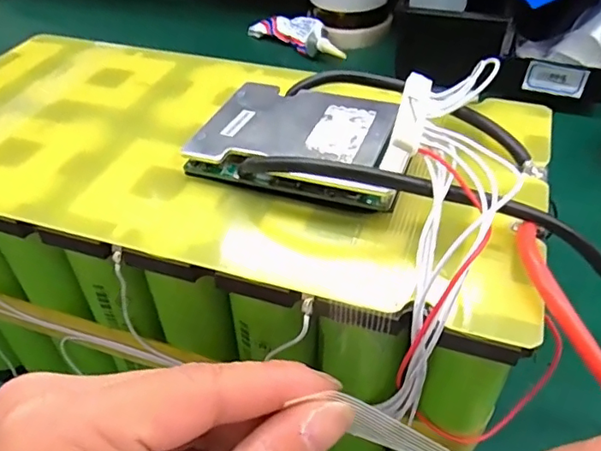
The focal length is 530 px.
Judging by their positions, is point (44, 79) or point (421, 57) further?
point (421, 57)

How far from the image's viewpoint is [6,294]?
0.236 metres

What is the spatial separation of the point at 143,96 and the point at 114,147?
4.4 centimetres

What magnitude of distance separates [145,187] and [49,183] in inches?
1.50

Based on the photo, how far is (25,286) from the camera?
0.230 m

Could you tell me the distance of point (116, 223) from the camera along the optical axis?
0.618 ft

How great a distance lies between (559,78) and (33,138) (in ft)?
1.448

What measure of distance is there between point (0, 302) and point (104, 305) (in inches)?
2.42

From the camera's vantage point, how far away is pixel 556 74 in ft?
1.597

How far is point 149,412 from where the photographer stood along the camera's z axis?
13.0 centimetres

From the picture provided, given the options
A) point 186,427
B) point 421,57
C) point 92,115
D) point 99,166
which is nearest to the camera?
point 186,427

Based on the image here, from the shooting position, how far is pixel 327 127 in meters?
0.211

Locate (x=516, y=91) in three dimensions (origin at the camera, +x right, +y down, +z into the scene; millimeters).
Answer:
(203, -125, 509)

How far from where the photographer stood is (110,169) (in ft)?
0.698

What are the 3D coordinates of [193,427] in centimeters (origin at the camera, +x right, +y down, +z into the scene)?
(-2.8, 5.3, 13.7)

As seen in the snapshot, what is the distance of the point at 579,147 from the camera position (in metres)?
0.471

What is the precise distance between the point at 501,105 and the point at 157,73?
16.7cm

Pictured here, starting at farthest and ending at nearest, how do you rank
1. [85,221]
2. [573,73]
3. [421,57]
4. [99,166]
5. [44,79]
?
[421,57] → [573,73] → [44,79] → [99,166] → [85,221]

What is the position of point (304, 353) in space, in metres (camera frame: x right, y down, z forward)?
(0.001, 0.048, 0.198)

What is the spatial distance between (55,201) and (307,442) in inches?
4.98

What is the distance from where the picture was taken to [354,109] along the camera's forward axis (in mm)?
221

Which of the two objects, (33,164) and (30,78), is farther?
(30,78)

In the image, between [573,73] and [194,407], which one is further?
[573,73]
